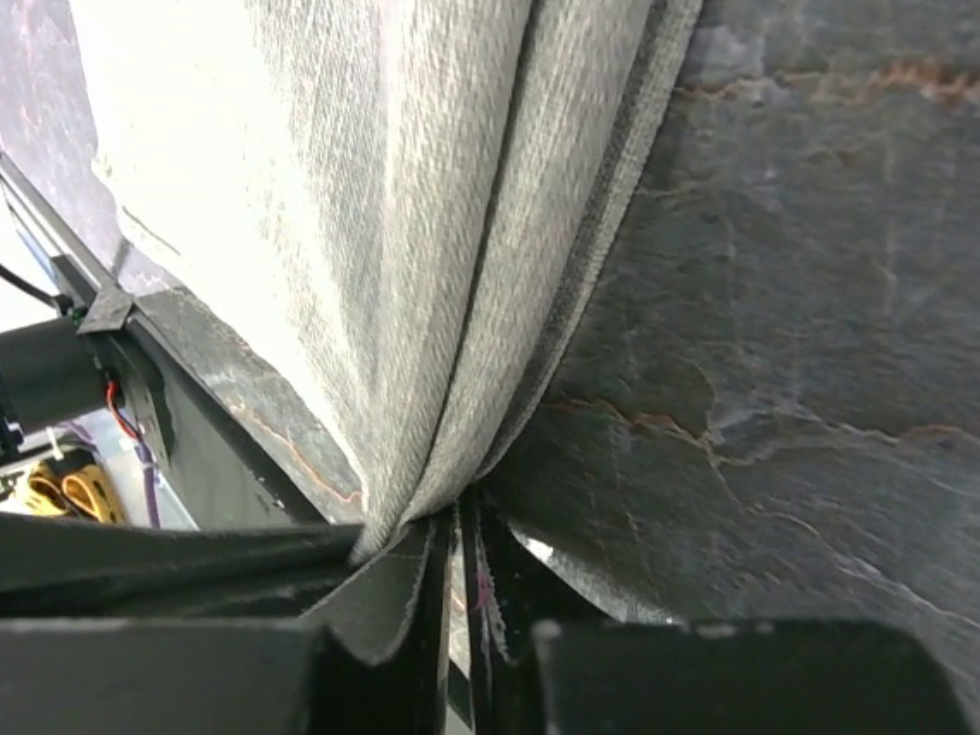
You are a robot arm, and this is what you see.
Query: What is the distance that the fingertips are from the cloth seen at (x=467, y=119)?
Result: 0.086 metres
